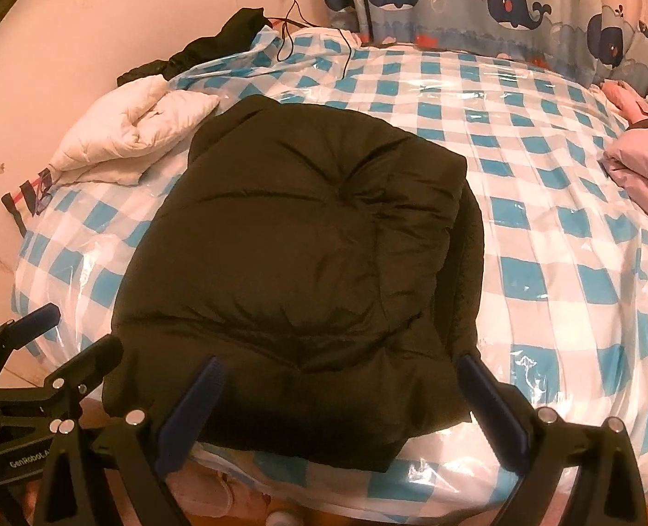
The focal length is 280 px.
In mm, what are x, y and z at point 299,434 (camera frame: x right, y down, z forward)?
(-15, 100, 144)

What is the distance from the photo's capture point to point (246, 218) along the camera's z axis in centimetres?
19.2

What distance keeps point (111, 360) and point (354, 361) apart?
0.142 m

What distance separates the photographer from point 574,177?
0.341 m

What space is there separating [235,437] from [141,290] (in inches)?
4.72

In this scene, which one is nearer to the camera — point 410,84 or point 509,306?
point 509,306

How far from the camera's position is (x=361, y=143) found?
225 mm

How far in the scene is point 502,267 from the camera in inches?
11.19

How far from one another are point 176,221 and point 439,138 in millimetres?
496

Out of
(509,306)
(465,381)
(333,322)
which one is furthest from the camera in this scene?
(509,306)

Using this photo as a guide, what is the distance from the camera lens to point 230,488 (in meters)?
0.400

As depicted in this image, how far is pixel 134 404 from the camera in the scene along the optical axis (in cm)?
14.2

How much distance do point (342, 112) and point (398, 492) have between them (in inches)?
13.95

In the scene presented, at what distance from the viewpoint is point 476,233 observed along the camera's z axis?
0.785ft

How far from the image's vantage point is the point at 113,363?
0.121m

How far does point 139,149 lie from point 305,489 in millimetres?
545

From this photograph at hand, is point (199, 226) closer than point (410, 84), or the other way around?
point (199, 226)

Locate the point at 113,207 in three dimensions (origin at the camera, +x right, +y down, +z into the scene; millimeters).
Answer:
(-394, -109, 419)

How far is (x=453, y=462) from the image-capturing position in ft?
0.586

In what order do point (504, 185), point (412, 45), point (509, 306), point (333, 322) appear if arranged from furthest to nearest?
point (412, 45)
point (504, 185)
point (509, 306)
point (333, 322)

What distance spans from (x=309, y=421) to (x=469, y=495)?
0.567 feet

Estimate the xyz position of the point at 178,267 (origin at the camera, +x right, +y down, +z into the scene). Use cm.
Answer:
(-9.8, 0.2, 17.3)

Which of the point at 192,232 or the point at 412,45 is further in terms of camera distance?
the point at 412,45
